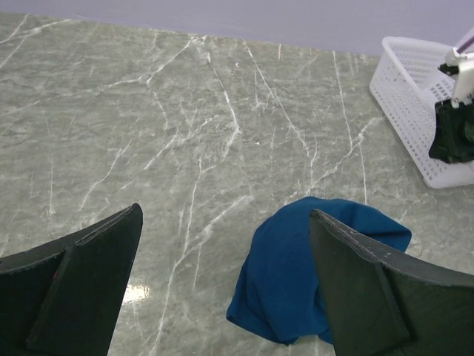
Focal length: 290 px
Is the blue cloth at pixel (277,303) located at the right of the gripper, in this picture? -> Yes.
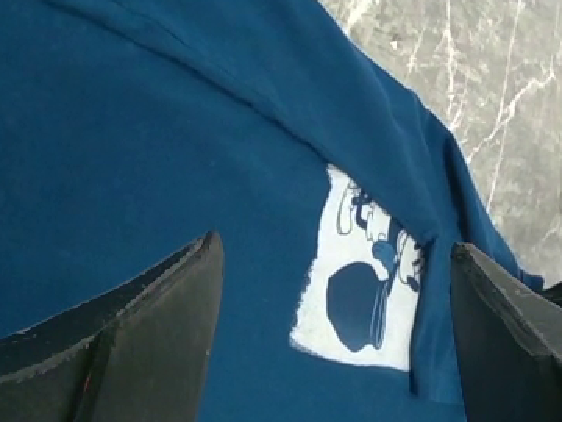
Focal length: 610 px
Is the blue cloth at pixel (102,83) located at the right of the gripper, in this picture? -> No.
